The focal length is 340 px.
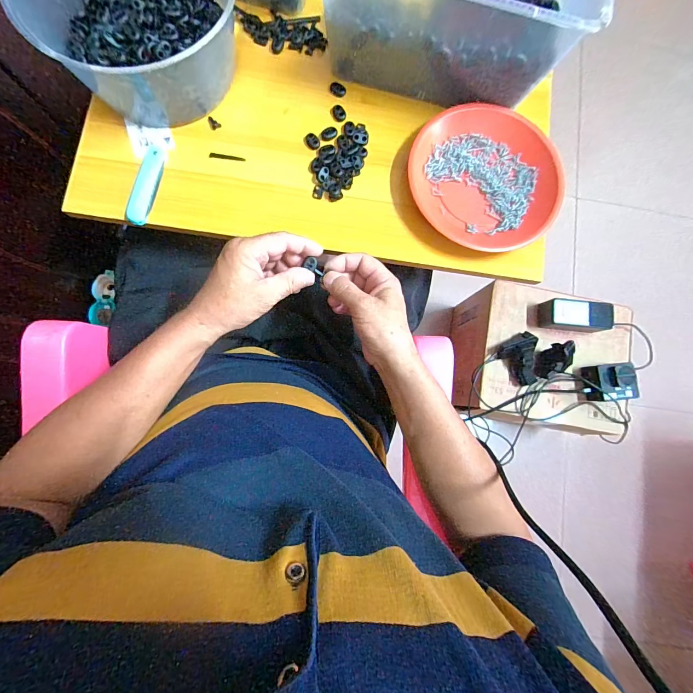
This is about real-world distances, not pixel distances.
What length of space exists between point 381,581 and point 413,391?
0.593 ft

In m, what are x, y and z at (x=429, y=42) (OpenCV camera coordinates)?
(0.093, -0.342, 0.382)

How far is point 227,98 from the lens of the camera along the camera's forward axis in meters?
0.438

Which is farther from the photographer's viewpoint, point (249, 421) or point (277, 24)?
point (277, 24)

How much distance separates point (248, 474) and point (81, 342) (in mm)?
297

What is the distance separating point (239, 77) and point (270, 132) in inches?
3.34

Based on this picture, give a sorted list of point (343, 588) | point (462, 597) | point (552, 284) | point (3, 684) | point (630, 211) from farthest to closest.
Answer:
point (630, 211), point (552, 284), point (3, 684), point (462, 597), point (343, 588)

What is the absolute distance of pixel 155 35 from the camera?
398 mm

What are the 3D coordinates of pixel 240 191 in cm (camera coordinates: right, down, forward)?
(-13.5, -19.6, 43.0)

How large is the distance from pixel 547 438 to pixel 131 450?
3.129ft

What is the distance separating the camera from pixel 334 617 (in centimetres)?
17.8

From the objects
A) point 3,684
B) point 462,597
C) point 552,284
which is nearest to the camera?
point 462,597

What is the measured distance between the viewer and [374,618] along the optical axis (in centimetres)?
18.3

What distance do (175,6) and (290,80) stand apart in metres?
0.149

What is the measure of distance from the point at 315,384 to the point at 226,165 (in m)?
0.302

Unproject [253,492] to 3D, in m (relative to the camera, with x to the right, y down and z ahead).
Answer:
(-0.070, 0.110, 0.254)

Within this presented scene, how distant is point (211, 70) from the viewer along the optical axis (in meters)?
0.409

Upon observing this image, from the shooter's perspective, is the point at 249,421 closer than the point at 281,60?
Yes

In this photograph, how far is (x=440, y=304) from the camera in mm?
951

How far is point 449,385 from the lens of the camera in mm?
414

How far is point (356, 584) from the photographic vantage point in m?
0.198

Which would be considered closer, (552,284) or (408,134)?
(408,134)

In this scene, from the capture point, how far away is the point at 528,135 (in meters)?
0.439
